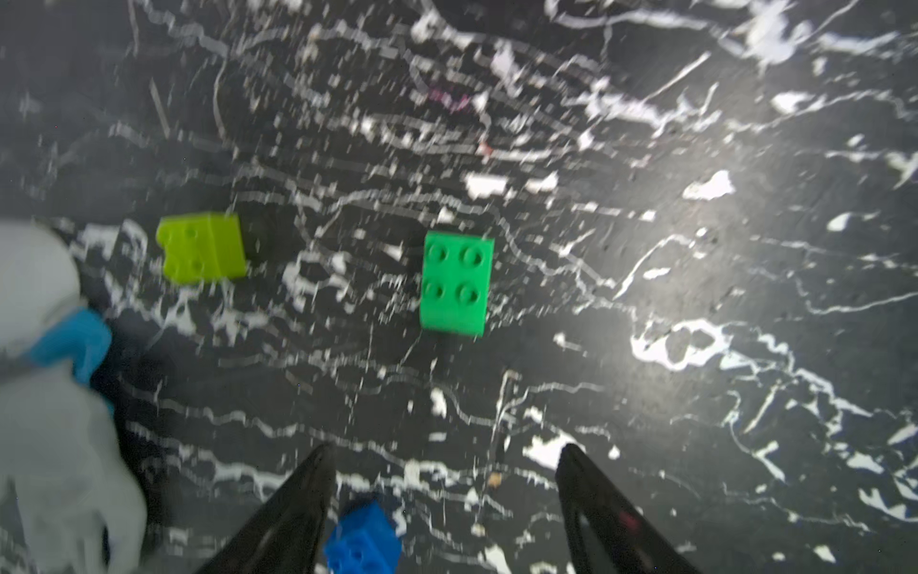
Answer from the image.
> To center the dark green brick at pixel (455, 281) on the gripper's axis, what sideways and vertical motion is required in cm? Return JSON. Use signs: + is left and up.
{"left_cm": 0, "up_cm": 2}
> is the blue brick at pixel (363, 539) left of the jaws
Return JSON.
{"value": true}
> Please state the horizontal and vertical adjustment that aligns the gripper's axis with the lime-green brick at pixel (201, 248). In cm, please. Return JSON. Positive means left and up.
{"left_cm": 13, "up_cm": 3}
> How far forward must the end effector still travel before its fingertips draw even with the blue brick at pixel (363, 539) in cm? Return JSON.
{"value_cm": 4}
> Find how much the blue brick at pixel (363, 539) is above or below the end effector axis, per the wrist camera. In cm, please. Return JSON. Use signs: + is up.
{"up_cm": -11}
